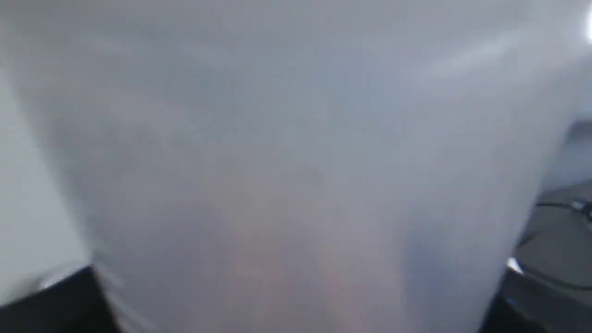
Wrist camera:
What's the straight distance from the surface at (43, 186) over to the surface at (40, 268)?
Answer:
6.9 centimeters
Which is more close to camera, the surface at (43, 186) or the surface at (23, 285)?
Answer:
the surface at (23, 285)
Estimate the camera's range to the surface at (40, 268).
Answer:
28.4 centimeters
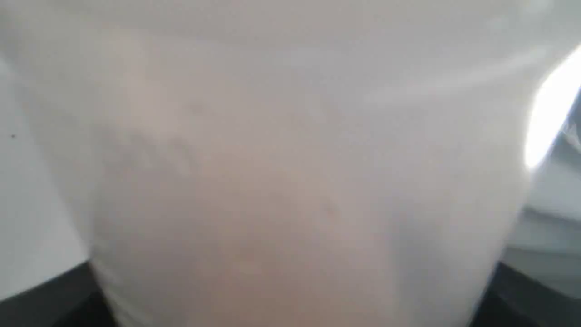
What's the straight distance from the surface at (59, 251) over to the surface at (41, 211)?
Answer:
2.8 centimeters
Estimate the camera's range to the surface at (40, 259).
Answer:
24.4 centimeters
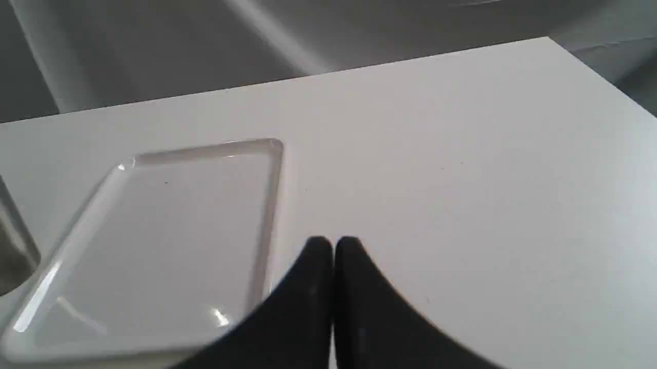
What's the straight distance from the surface at (67, 170) over to the surface at (45, 323)?
Answer:
23.0 centimeters
Estimate the camera's range to the surface at (160, 120).
Answer:
60.6 centimeters
